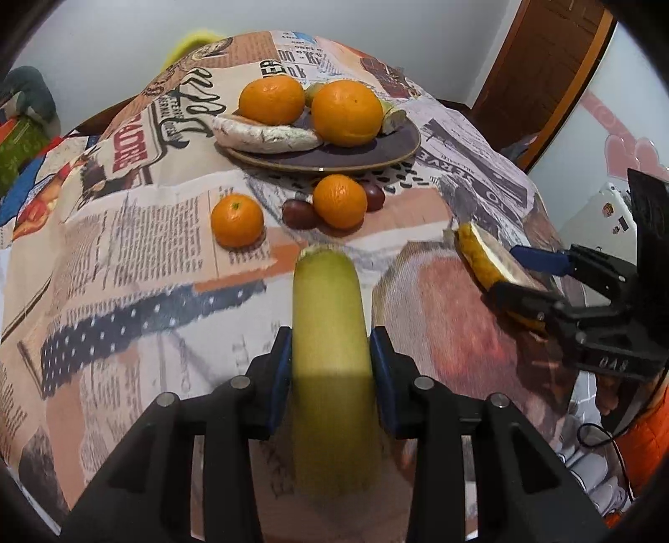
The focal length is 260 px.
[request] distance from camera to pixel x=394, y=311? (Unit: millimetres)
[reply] Estimated at 138 mm.
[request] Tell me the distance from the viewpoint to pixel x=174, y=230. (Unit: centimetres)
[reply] I'd estimate 14.5 cm.
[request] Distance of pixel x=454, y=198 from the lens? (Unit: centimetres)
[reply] The camera is 20.3 cm from pixel x=454, y=198.
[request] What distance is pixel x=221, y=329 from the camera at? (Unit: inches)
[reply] Roughly 4.7 in from the viewpoint.
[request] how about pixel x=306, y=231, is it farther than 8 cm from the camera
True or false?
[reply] True.
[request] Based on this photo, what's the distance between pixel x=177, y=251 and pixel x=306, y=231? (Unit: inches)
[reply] Just about 3.3 in.
